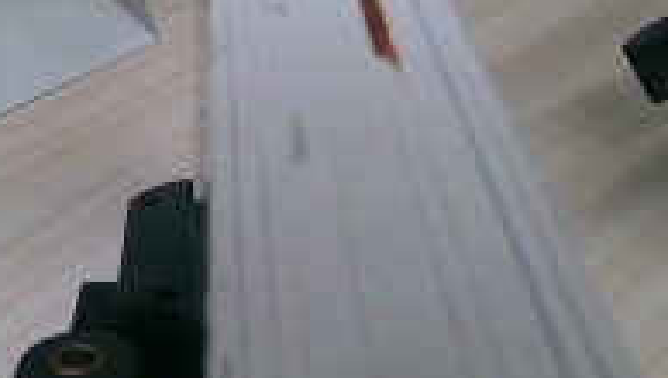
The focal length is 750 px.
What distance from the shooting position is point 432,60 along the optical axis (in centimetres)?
9.1

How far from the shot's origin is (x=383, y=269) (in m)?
0.067

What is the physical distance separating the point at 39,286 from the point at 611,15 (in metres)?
0.268

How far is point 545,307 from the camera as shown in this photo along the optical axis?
0.221 ft

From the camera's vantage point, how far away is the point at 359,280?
0.066 m

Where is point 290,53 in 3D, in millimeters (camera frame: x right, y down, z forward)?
(-5, -16, 88)

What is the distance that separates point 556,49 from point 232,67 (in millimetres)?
267

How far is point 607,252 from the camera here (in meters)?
0.262

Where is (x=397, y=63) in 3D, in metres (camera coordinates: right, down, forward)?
(0.007, -0.014, 0.089)

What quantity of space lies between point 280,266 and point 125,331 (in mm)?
37

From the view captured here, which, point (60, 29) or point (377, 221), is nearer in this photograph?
point (377, 221)

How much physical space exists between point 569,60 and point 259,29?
25.8 centimetres

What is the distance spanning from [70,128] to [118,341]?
18.3cm

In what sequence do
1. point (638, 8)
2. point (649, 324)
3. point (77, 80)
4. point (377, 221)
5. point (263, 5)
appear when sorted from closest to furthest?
point (377, 221)
point (263, 5)
point (649, 324)
point (77, 80)
point (638, 8)

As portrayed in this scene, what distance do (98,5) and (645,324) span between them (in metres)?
0.226

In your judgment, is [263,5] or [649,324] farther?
[649,324]

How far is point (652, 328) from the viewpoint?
0.246 metres

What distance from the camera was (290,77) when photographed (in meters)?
0.085

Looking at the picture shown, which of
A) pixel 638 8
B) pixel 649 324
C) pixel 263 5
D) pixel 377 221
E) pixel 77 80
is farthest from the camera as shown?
pixel 638 8

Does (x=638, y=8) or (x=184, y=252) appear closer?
(x=184, y=252)

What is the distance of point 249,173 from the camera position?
0.073 meters

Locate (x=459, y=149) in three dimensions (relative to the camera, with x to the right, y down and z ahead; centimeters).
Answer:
(1.2, -0.4, 8.0)

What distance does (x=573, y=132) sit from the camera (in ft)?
0.977
